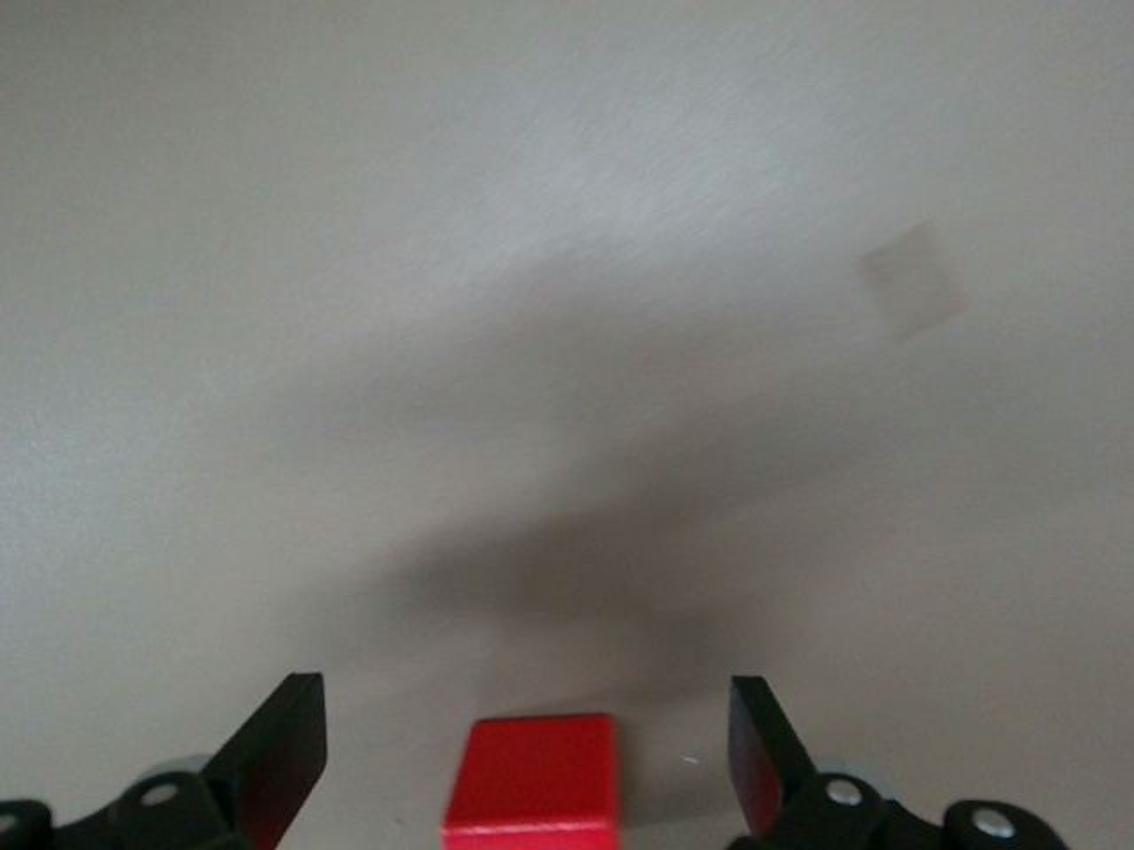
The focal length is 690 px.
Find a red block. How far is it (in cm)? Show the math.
Location: (537, 778)
Opposite edges: (456, 782), (615, 782)
Size in pixels = 615 - 456 = 159 px
Actual size: about 5.0 cm
Depth = focal length * actual size / size in pixels = 690 * 5.0 / 159 = 21.7 cm
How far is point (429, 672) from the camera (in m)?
0.239
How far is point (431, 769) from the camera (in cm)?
24.7
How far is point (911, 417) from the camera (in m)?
0.214
